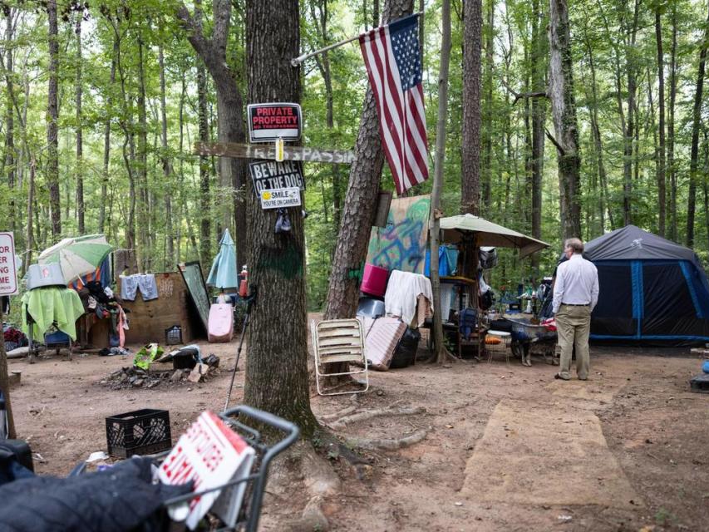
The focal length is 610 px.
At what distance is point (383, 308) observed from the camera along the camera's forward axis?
33.7ft

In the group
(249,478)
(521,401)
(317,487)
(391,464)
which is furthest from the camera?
(521,401)

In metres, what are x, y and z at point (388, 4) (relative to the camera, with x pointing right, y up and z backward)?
(0.43, 3.28, -7.66)

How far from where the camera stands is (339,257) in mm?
7423

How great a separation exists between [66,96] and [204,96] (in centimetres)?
519

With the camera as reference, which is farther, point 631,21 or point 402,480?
point 631,21

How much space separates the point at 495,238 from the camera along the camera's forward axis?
11.8m

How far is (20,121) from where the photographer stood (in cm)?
1475

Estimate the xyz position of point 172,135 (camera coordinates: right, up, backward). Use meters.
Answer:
(-9.10, 6.55, -30.60)

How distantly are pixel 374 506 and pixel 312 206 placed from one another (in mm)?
23017

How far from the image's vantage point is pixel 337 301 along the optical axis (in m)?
7.54

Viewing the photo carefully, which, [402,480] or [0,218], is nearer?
[402,480]

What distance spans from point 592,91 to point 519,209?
527 centimetres

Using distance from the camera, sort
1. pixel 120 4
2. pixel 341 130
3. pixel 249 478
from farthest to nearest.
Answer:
pixel 341 130, pixel 120 4, pixel 249 478

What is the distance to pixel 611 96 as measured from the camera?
21059 mm

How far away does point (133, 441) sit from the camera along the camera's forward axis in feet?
16.4

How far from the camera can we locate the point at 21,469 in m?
2.74

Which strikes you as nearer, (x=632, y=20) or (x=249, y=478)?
(x=249, y=478)

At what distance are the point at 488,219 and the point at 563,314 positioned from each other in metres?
11.9

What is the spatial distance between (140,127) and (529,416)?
11335 mm

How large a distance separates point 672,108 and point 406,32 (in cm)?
1814

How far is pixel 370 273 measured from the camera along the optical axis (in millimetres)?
10389

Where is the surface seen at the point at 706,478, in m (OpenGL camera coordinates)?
(2.62, -1.58, -4.52)
